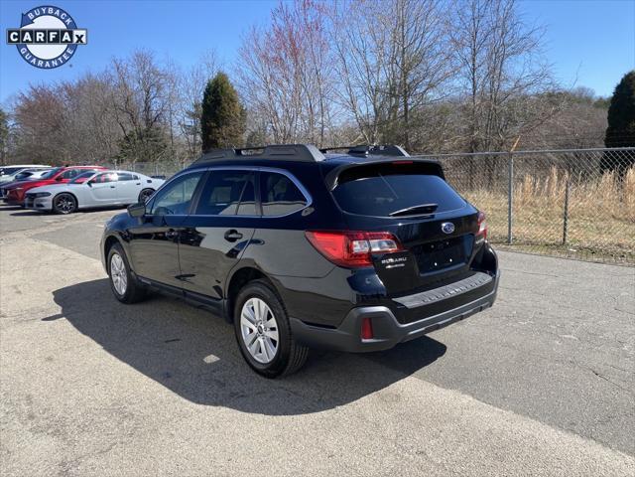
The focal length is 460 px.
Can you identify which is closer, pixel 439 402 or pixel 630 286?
pixel 439 402

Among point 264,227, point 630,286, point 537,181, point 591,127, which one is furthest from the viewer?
point 591,127

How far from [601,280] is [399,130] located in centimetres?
1490

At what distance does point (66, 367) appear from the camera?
3.98 m

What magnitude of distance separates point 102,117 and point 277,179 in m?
41.9

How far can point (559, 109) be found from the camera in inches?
757

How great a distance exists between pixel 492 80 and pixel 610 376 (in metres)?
19.2

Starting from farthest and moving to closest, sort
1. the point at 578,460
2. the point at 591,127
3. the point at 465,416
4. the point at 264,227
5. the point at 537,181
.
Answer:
the point at 591,127 > the point at 537,181 > the point at 264,227 > the point at 465,416 > the point at 578,460

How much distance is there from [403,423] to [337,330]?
717mm

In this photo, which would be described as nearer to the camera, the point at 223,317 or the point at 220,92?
the point at 223,317

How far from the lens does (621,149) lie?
7.28m

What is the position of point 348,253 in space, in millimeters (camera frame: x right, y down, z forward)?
(205, 101, 3012)

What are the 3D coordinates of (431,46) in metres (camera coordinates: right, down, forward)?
(4.66, -7.88, 18.86)

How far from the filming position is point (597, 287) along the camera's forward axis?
5.74m

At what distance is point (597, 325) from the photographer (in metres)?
4.49

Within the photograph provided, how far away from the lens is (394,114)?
20.0 metres

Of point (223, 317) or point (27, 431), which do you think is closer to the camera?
point (27, 431)

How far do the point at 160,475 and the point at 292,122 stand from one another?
20.0 metres

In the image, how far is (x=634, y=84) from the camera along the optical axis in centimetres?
1783

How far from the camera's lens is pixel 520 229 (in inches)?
395

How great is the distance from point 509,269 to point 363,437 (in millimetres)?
4817

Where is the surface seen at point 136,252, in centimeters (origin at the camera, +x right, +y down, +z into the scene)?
(-210, 17, 532)

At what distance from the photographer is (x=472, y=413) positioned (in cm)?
302
